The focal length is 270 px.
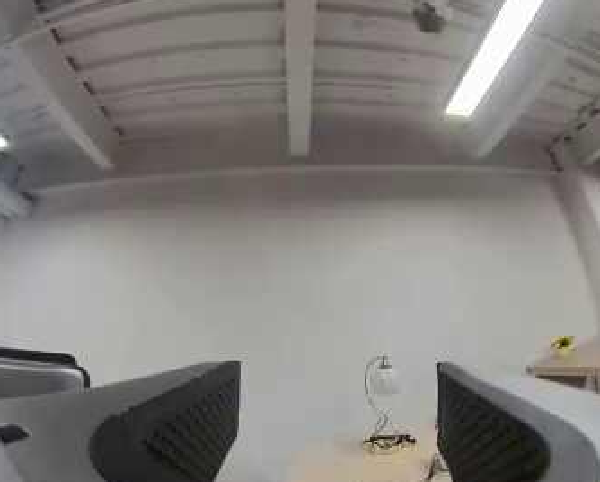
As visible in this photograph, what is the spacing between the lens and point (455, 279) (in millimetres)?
1970

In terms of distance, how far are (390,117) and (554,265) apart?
7.155 feet

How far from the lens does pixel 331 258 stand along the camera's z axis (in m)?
2.023

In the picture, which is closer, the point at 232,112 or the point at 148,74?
the point at 148,74

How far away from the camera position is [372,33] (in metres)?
1.449

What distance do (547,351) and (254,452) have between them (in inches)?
98.78

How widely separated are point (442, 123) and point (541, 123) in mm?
1248

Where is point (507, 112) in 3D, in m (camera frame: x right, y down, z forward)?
(1.632, -1.028, 1.664)

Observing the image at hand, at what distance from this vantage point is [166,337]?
5.966 feet

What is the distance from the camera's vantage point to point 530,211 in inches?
86.40

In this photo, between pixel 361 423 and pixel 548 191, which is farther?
pixel 548 191

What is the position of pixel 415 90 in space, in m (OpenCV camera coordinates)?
(0.914, -1.218, 1.888)

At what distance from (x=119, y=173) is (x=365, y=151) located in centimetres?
217.3

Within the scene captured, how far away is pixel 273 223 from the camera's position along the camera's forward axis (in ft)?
6.903

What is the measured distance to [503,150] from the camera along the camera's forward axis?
2.330 m

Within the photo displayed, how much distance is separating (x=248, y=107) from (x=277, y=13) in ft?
2.631

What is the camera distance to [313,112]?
2.116m

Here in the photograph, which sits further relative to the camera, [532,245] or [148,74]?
[532,245]

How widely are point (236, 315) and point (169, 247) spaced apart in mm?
742

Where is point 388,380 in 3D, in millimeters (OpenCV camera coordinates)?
(349, 571, 1004)

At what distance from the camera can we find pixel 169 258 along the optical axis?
2003mm
